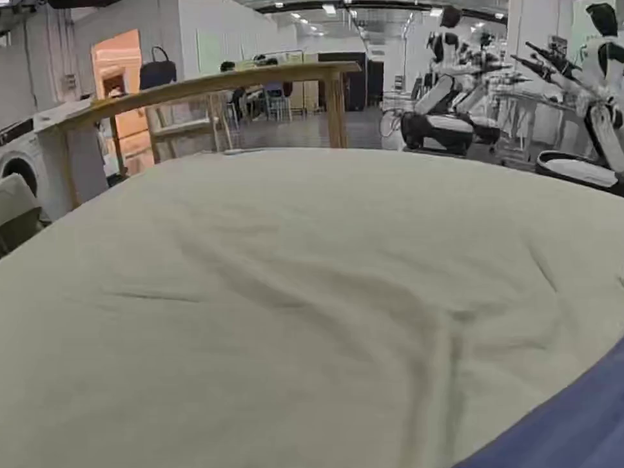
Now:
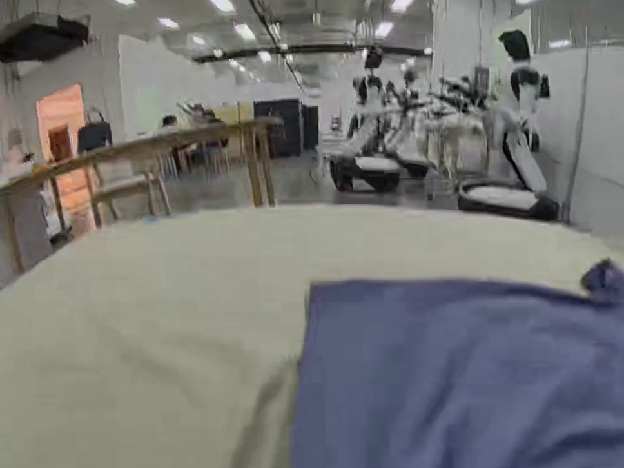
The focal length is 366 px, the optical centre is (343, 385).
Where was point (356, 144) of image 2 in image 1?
[428, 101]
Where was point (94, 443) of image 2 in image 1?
[206, 405]
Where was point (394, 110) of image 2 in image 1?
[470, 71]
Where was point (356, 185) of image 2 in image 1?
[426, 143]
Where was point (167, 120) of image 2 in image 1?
[227, 66]
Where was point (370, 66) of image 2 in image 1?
[447, 24]
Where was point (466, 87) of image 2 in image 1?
[551, 55]
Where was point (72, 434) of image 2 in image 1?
[169, 389]
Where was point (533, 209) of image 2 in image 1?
[613, 187]
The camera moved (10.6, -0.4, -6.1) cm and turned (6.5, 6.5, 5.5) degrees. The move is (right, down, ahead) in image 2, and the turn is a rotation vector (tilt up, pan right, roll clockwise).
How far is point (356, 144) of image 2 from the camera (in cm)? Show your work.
In image 1: (428, 101)
Lens distortion: too large to triangulate
Depth ≈ 318.6 cm
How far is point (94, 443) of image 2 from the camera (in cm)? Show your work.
In image 1: (206, 405)
Lens distortion: too large to triangulate
Depth ≈ 26.3 cm
